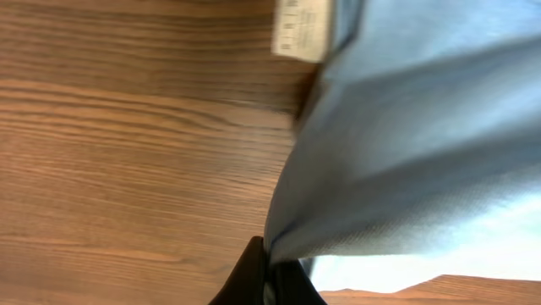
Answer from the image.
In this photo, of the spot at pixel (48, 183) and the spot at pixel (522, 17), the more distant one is the spot at pixel (48, 183).
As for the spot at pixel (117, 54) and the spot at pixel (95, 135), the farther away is the spot at pixel (95, 135).
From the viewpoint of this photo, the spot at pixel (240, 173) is 17 cm away.
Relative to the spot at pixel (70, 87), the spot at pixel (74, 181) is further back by 5 cm.
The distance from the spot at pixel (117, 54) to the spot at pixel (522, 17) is 18 cm.
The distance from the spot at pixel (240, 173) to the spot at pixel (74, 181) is 13 cm.
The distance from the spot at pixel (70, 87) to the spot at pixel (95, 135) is 3 cm.
